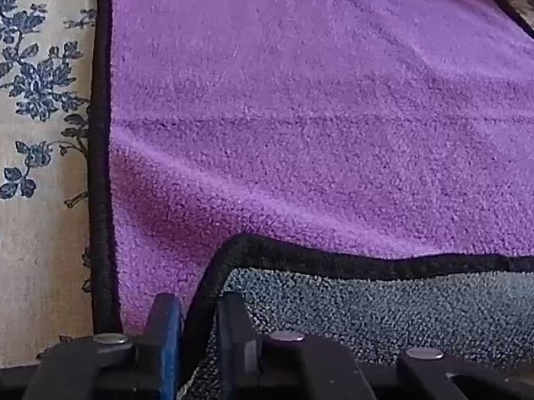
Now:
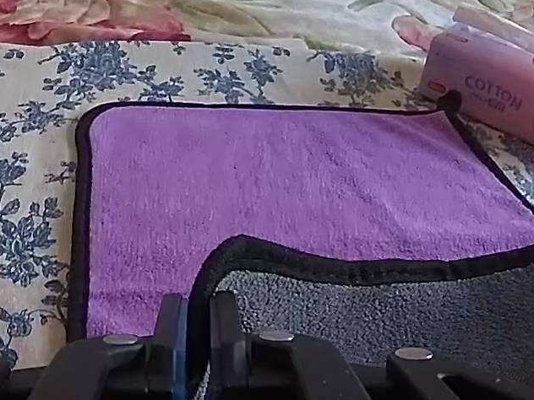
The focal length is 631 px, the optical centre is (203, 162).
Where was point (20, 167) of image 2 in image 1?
[39, 16]
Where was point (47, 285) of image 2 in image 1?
[67, 119]
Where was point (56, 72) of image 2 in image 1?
out of view
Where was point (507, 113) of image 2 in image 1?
out of view
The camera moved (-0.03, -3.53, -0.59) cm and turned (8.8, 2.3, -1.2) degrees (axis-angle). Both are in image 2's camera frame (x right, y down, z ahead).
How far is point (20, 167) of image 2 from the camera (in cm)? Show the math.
In image 1: (39, 16)
Lens distortion: too large to triangulate
Depth ≈ 36.2 cm
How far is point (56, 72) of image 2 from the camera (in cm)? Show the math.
In image 1: out of view, so can't triangulate
Depth ≈ 47.9 cm
